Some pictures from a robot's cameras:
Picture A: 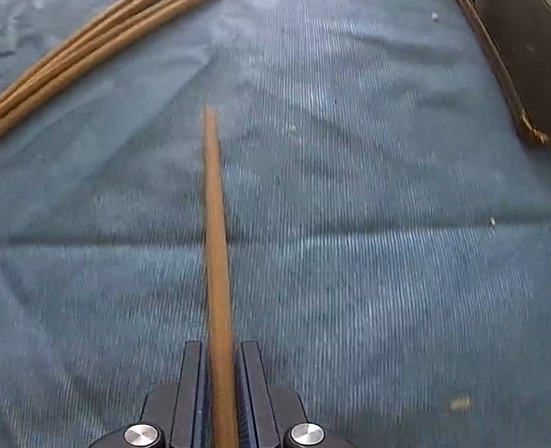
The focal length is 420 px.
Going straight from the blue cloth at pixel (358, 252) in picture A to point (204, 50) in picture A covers 132 millimeters.
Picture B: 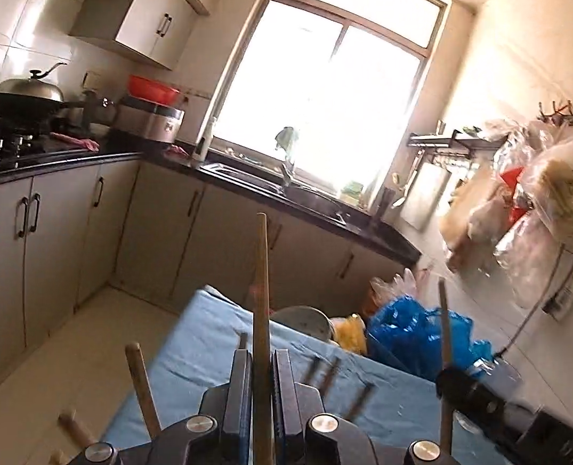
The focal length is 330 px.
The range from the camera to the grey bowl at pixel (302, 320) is 988 millimeters.
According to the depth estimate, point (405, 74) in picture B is 1924 millimeters from the camera.
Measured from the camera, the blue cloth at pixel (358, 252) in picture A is 147 millimeters away.
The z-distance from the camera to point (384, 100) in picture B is 1970 millimeters.
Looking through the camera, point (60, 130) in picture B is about 1186 millimeters away.
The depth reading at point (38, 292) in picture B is 931 millimeters.
